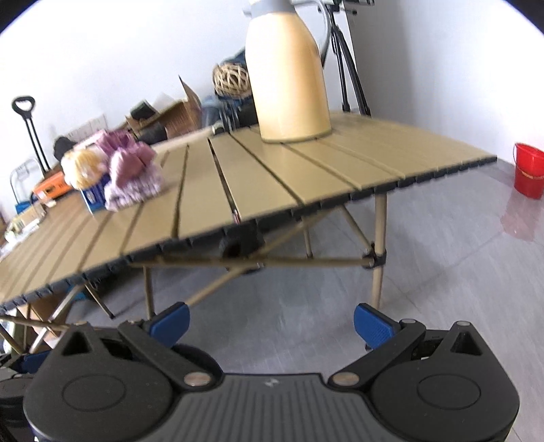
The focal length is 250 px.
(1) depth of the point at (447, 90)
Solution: 147.9cm
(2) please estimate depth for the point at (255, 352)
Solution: 65.2cm
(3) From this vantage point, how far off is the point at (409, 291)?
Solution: 70.8cm
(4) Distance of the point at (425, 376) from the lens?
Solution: 5.1cm
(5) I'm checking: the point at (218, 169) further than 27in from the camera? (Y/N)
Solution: N
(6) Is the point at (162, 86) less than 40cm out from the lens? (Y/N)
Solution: N
